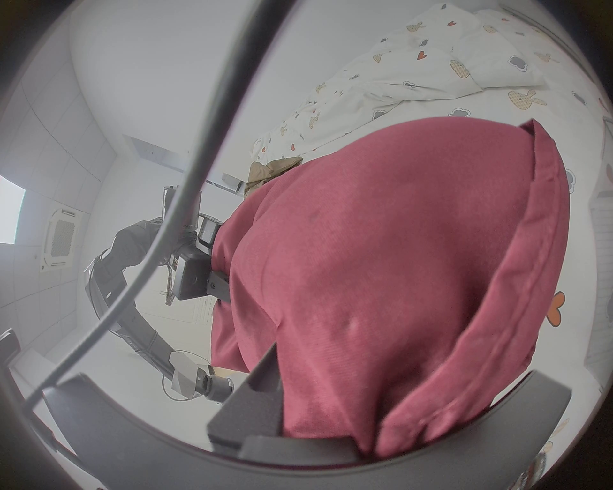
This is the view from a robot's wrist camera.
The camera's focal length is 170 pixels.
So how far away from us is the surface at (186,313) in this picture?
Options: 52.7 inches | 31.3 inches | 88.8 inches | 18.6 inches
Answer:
88.8 inches
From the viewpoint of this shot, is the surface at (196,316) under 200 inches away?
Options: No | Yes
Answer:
Yes
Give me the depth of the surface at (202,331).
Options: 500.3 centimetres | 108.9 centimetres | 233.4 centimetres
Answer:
233.4 centimetres
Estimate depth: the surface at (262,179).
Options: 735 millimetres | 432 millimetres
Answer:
735 millimetres
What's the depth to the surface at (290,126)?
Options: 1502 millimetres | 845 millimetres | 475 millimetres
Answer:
845 millimetres
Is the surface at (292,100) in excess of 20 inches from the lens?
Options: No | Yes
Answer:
Yes
